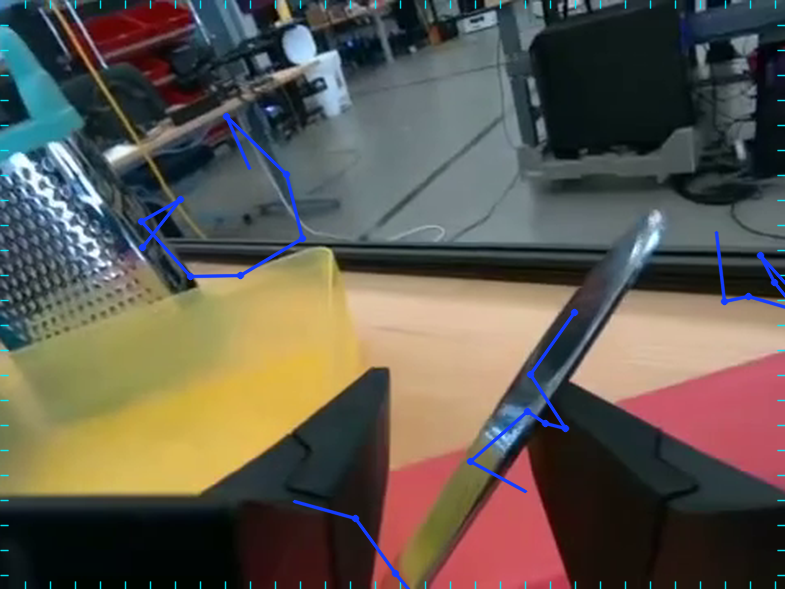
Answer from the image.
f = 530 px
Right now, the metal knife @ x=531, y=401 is 3 centimetres from the gripper tips.
